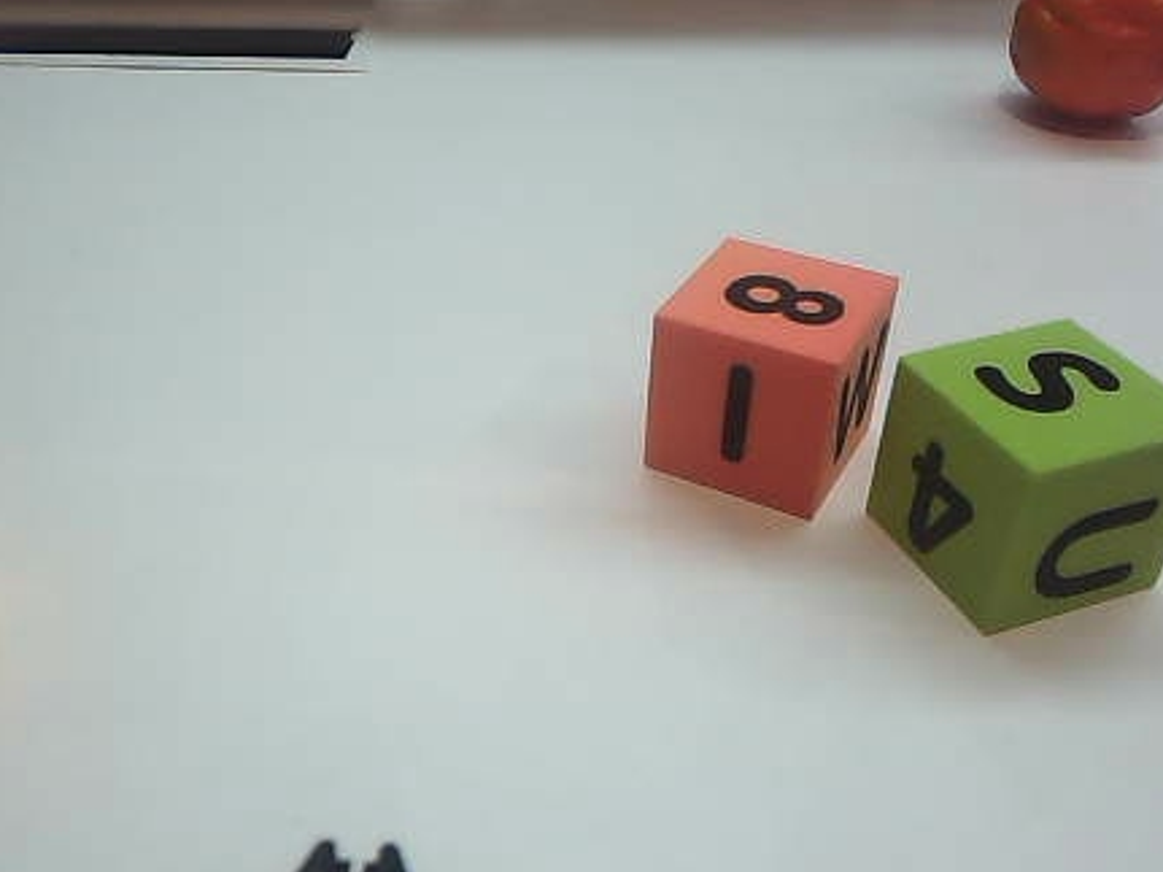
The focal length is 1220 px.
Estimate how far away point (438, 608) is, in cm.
30.5
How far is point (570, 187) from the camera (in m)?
0.505
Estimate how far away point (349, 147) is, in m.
0.545
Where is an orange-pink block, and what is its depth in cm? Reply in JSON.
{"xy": [770, 376], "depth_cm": 31.4}
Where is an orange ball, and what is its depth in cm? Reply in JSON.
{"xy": [1107, 31], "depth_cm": 50.3}
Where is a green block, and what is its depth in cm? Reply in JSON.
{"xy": [1040, 471], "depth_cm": 26.6}
